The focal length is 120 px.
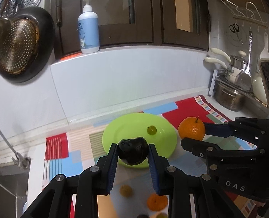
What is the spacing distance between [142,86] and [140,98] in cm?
4.4

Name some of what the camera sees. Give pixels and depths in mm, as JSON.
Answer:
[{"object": "shared green plate", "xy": [165, 140], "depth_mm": 325}]

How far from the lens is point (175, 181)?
0.062 m

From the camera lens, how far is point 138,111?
44.2cm

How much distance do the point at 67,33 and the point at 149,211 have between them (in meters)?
0.526

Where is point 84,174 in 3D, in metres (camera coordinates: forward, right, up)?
(0.067, -0.035, -0.045)

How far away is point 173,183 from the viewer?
61mm

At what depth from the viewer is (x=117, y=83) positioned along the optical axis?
0.372 meters

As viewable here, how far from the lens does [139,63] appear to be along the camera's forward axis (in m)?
0.367

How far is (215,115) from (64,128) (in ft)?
1.981

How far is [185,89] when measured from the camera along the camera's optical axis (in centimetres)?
51.5

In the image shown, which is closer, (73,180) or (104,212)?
(73,180)

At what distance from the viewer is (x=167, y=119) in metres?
0.419

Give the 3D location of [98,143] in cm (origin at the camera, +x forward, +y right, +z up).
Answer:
(33.2, -11.0, -10.4)

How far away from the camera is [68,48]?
30.5 cm

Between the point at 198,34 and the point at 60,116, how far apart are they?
0.736 meters

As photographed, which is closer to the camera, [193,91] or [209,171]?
[209,171]
